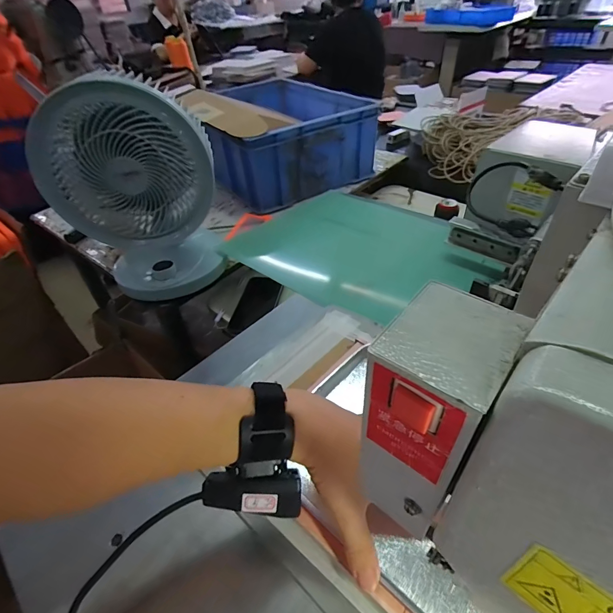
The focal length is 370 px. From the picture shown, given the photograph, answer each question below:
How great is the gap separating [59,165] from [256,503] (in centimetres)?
50.9

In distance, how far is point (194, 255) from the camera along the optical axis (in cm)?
62.5

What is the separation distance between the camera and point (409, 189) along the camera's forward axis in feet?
3.34

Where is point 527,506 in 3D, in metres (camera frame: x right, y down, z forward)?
(0.069, 0.062, 0.115)

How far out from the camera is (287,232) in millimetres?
723

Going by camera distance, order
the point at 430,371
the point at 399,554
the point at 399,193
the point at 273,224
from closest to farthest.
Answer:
the point at 430,371, the point at 399,554, the point at 273,224, the point at 399,193

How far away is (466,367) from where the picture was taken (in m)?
0.13

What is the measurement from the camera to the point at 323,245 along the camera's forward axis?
2.498ft

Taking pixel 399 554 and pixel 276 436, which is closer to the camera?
pixel 276 436

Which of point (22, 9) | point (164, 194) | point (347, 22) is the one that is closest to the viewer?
point (164, 194)

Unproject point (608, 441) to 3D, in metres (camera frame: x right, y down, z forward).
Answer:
(0.075, 0.034, 0.093)

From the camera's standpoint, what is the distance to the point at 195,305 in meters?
0.96

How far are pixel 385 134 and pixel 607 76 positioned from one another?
1.00 m

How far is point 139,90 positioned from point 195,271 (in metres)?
0.27

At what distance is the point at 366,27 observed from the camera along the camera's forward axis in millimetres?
1908

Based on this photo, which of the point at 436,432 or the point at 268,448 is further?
the point at 268,448

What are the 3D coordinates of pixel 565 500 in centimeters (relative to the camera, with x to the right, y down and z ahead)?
(7.3, 5.5, 10.5)

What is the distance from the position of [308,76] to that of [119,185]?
1.78 meters

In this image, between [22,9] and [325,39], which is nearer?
[22,9]

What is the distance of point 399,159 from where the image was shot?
1.02 metres

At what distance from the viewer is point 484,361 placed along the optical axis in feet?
0.42

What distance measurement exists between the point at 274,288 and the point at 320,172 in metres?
0.31

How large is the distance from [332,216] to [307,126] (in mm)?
200
